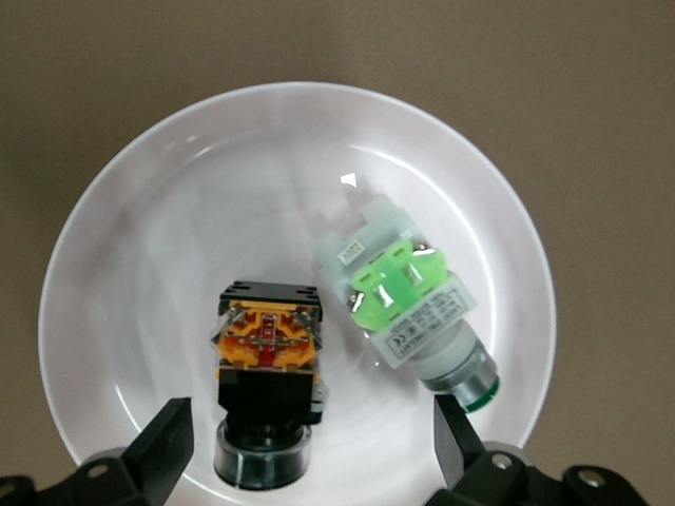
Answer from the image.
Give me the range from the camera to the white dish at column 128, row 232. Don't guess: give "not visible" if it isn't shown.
5.8 inches
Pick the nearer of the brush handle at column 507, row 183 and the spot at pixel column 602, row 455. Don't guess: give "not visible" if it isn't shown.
not visible
